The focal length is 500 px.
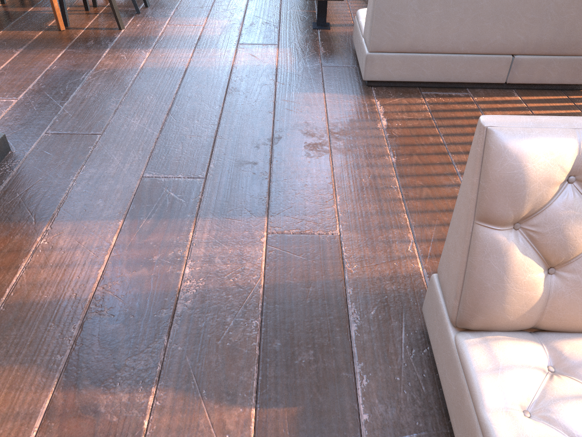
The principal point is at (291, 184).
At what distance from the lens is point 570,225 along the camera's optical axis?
1.29m

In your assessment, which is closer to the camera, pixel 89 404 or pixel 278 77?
pixel 89 404

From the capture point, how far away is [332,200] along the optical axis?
2.40 meters

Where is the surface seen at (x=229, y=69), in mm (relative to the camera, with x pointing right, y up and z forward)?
(-438, 815, 3571)

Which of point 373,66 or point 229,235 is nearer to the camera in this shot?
point 229,235

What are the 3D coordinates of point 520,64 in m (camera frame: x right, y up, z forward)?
(1.49, 0.78, 3.27)

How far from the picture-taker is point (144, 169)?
8.45ft

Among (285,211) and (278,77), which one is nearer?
(285,211)

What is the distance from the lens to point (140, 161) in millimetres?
2630

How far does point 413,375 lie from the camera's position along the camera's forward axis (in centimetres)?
166

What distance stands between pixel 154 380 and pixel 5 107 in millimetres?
2237

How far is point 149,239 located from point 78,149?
0.88 metres

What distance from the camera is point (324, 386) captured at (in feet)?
5.33

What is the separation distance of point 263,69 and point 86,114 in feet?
4.08

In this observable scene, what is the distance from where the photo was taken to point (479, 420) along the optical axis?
4.16 ft

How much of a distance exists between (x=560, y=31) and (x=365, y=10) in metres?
1.30

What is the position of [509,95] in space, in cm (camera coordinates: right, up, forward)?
(145, 59, 333)

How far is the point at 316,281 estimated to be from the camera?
6.50ft

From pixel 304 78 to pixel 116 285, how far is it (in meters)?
2.05

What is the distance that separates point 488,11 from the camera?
10.1 ft

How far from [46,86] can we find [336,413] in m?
2.83

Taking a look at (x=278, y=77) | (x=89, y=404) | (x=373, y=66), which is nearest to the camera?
(x=89, y=404)

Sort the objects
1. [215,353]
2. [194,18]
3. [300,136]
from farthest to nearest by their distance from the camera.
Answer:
[194,18] → [300,136] → [215,353]
